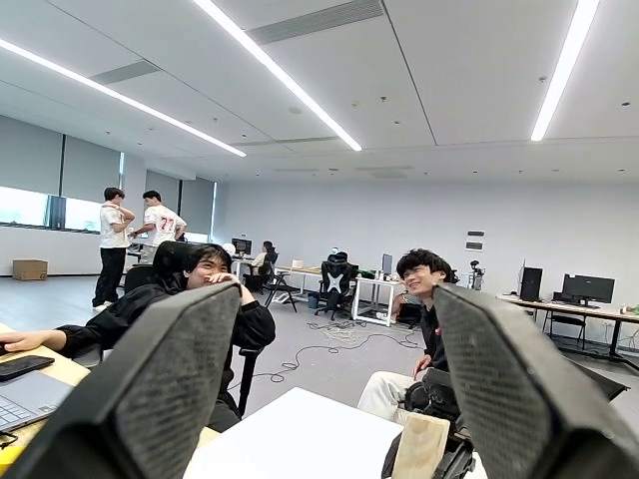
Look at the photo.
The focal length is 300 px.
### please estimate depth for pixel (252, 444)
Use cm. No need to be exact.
Roughly 59 cm.

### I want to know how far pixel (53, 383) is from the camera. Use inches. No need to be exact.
Depth: 29 in.

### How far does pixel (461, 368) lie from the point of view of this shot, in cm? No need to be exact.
8 cm or so.

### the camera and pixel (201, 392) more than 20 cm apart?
no

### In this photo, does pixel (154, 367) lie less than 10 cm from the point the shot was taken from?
yes

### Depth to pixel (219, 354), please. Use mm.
Close to 81 mm.

